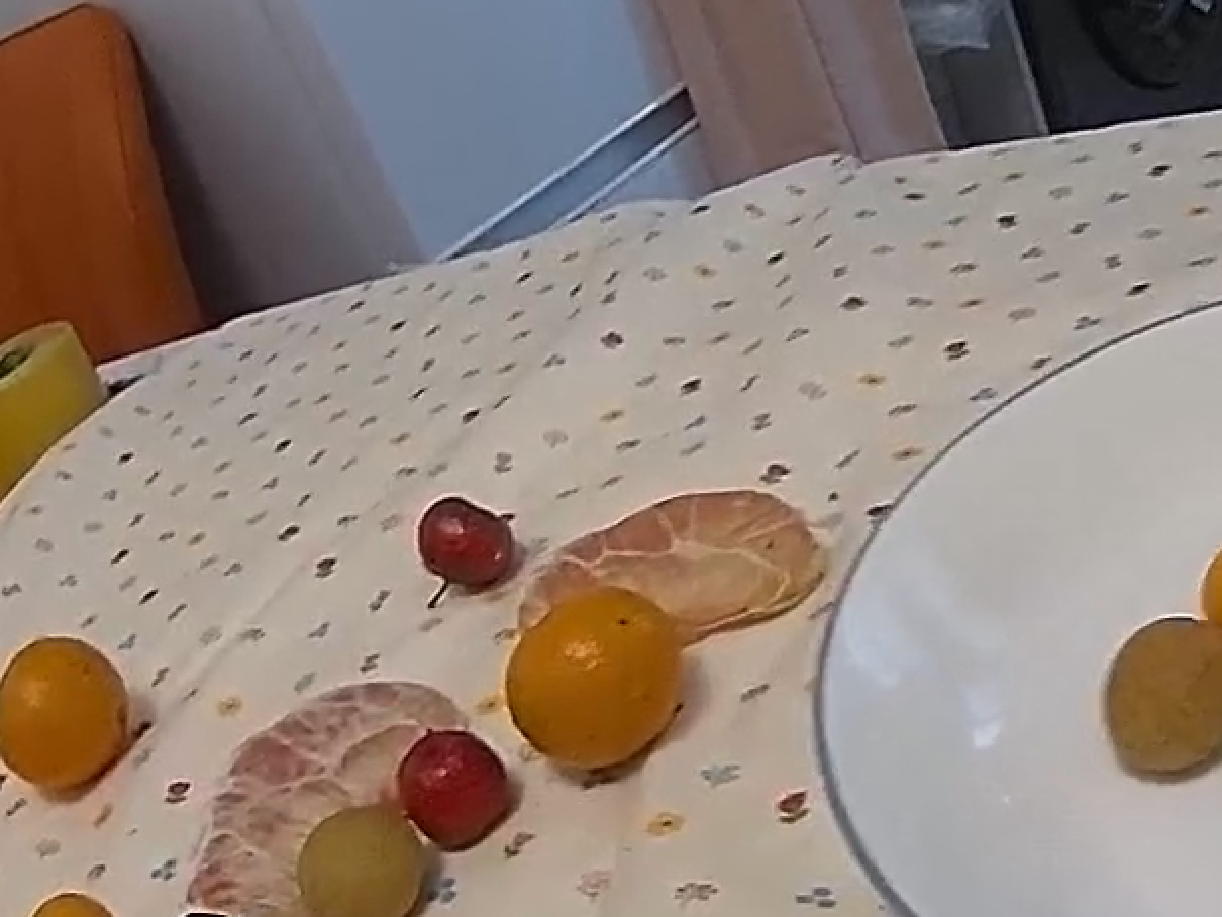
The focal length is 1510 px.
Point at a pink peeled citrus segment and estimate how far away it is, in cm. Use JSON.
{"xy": [718, 562], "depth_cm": 35.1}
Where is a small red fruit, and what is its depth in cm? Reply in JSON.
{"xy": [449, 772], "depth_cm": 31.5}
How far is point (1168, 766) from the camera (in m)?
0.256
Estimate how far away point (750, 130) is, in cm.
130.9
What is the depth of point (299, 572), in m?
0.438
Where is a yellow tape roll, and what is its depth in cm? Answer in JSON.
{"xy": [35, 380], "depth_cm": 59.6}
